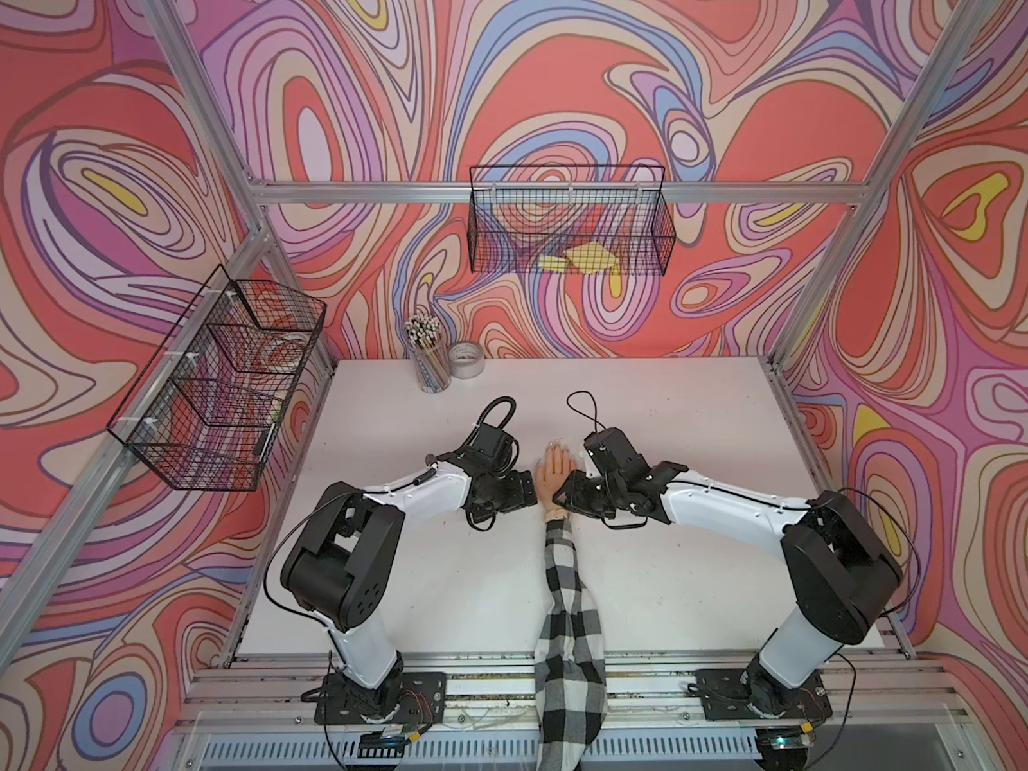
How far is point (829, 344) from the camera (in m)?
1.060
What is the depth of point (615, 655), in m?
0.819
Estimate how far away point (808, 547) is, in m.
0.464
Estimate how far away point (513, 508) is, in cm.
84.4
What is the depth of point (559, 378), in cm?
120.8
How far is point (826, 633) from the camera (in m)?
0.490
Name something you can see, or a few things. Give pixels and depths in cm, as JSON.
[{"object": "cup of pencils", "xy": [431, 359], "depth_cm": 108.5}]
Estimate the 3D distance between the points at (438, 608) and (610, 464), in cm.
41.5
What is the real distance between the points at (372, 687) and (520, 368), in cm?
79.6
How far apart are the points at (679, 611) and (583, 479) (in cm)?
30.6
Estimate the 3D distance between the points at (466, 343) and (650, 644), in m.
0.797
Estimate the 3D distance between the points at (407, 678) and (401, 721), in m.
0.058
